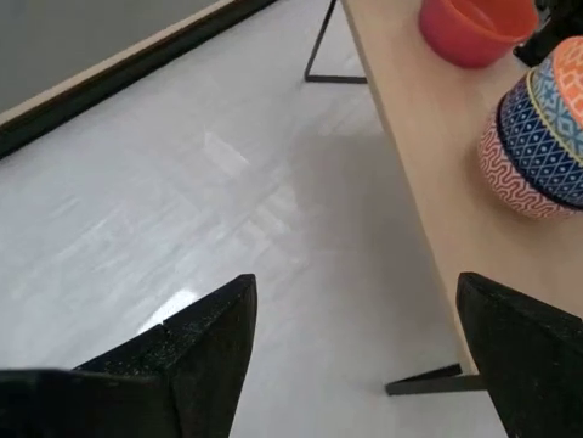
**Question:** From the gripper's fingertips, is the blue-grey patterned bowl at pixel <543, 159> farther than 10 centimetres away in a straight line? (Y/N)
**Answer:** Y

**Question:** Going sideways, which direction moves the gripper away from the plain red bowl at pixel <473, 29>: right or left?
**Answer:** left

**Question:** in the photo, does the plain red bowl at pixel <473, 29> have to go down or up to get to the blue-grey patterned bowl at pixel <543, 159>?
**Answer:** down

